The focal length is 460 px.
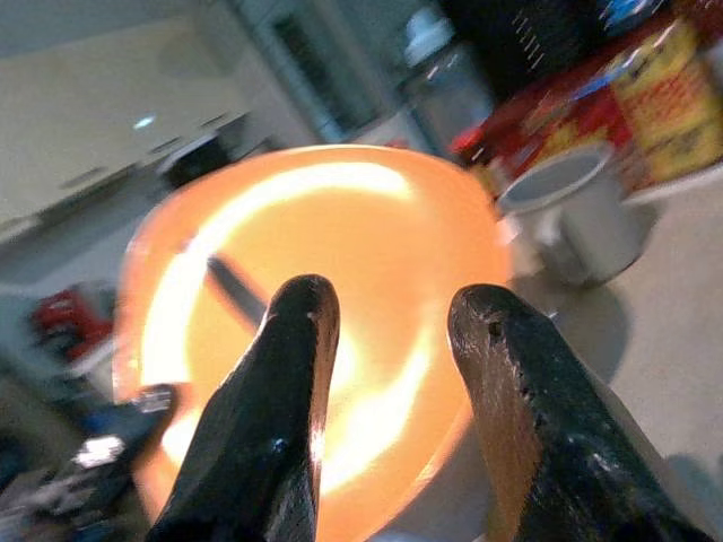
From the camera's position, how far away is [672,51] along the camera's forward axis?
0.34 meters

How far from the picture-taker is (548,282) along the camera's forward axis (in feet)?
1.22

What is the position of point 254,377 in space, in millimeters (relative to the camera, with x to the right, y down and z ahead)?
(-15, 16, 64)

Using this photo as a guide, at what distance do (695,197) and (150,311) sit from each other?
1.312ft

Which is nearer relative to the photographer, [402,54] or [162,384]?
[162,384]

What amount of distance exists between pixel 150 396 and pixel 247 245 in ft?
0.34

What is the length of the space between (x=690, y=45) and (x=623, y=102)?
0.178 ft

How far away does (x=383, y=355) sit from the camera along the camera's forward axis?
221mm

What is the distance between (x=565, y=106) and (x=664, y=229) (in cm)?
13.7

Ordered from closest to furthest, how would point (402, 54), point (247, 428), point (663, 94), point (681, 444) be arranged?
point (247, 428)
point (681, 444)
point (663, 94)
point (402, 54)

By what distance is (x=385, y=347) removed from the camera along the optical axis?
0.22 metres

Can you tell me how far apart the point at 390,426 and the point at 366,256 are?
9.7 centimetres

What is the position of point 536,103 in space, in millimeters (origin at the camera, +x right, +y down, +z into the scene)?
(163, -149, 421)

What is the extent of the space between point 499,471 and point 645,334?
23.7 cm

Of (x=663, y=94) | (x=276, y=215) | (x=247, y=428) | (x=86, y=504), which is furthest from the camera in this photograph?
(x=663, y=94)

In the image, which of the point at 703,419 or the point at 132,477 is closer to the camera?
the point at 703,419

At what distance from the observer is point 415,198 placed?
0.853 ft

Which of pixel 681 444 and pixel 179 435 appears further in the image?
pixel 179 435

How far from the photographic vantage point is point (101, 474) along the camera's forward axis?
23.9 centimetres

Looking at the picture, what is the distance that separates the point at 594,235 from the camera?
0.31m

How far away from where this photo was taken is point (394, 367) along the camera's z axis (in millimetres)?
215

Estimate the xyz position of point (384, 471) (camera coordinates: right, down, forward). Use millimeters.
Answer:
(10, 87, 190)

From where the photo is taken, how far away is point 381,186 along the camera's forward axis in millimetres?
274
